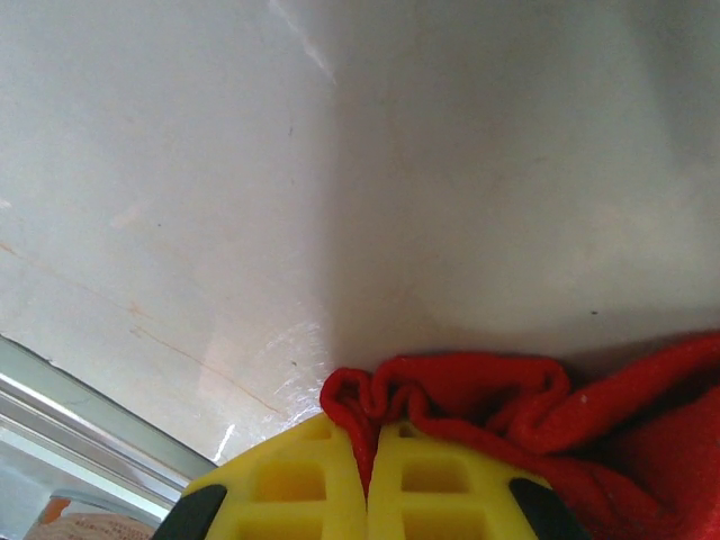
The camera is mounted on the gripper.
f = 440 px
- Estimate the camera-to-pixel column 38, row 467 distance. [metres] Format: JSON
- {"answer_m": 0.211}
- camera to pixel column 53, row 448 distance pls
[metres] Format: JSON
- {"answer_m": 0.188}
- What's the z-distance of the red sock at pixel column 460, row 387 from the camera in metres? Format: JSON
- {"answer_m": 0.076}
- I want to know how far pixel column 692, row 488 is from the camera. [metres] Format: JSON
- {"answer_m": 0.064}
